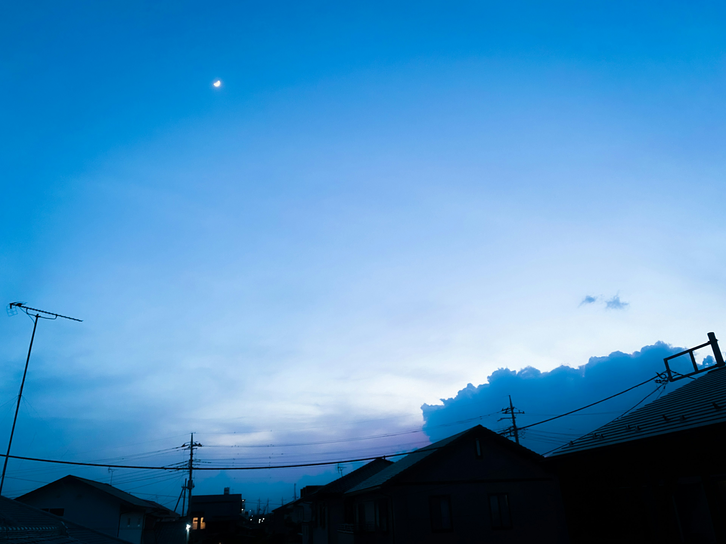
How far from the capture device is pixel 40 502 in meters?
32.0

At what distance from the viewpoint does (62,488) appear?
32.5 m

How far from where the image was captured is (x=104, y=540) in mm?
15086

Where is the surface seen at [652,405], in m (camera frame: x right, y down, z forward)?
(8.76, 4.03, 13.16)

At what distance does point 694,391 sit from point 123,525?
38932 mm

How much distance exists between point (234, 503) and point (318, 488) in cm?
4114

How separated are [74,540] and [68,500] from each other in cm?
2650

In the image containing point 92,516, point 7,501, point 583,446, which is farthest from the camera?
point 92,516

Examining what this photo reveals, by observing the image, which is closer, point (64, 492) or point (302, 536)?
point (64, 492)

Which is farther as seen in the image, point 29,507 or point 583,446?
point 29,507

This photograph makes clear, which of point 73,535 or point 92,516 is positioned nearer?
point 73,535

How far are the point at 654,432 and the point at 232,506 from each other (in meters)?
81.9

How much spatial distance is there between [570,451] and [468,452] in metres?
13.3

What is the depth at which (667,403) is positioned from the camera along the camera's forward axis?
12.3 meters

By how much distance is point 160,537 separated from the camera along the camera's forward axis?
46.3 meters

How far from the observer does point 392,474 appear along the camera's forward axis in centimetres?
2439

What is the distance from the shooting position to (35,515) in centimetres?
1368

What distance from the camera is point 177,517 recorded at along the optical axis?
4700cm

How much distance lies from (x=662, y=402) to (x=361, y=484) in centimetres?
2066

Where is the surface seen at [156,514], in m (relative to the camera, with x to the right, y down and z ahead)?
(-19.28, 22.67, 40.66)

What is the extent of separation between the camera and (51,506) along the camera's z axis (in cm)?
3192

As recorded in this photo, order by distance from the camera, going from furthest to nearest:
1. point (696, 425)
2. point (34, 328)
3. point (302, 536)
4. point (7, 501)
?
point (302, 536), point (34, 328), point (7, 501), point (696, 425)

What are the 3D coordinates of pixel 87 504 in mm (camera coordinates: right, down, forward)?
(-20530, 17399, 32500)
